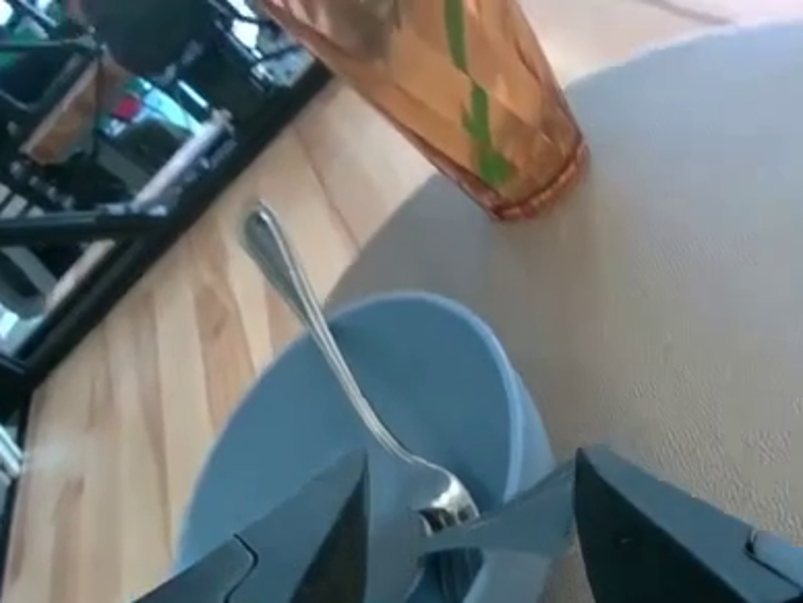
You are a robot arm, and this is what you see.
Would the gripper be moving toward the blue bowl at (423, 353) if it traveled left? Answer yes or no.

yes

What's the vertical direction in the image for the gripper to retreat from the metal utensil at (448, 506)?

up

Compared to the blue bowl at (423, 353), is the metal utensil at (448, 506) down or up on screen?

down

